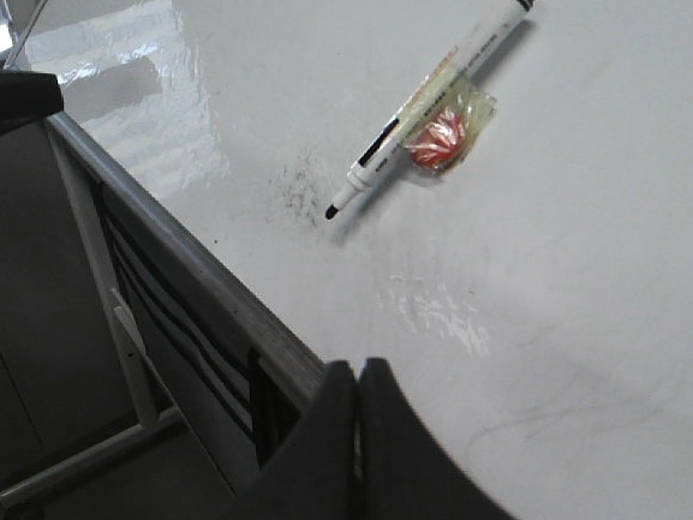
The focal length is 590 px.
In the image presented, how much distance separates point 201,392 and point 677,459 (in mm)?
558

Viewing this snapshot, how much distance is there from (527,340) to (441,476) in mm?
167

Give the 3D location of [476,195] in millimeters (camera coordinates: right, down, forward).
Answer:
(59, -30, 266)

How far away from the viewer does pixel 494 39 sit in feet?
0.89

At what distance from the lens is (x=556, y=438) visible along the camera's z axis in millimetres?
217

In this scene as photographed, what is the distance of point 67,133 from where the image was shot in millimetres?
571

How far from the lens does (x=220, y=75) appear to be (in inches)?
17.22

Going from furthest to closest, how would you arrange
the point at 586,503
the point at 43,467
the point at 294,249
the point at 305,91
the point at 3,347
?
the point at 43,467 > the point at 3,347 > the point at 305,91 > the point at 294,249 > the point at 586,503

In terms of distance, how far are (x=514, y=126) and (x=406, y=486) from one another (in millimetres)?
216

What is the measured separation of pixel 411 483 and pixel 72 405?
125.4cm

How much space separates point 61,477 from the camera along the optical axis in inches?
47.82

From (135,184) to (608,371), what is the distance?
38.1cm

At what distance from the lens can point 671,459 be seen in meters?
0.19

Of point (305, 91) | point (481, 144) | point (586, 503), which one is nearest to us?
point (586, 503)

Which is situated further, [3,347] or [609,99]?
[3,347]

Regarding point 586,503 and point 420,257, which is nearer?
point 586,503

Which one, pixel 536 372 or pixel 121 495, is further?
pixel 121 495

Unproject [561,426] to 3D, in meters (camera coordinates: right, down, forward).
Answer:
(0.079, 0.061, 0.217)

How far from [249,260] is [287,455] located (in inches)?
11.02

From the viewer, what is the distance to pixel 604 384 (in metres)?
0.21

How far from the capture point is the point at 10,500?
3.842 ft

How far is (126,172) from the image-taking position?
48.7cm

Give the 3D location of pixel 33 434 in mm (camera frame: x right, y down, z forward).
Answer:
(-598, 332, 1157)
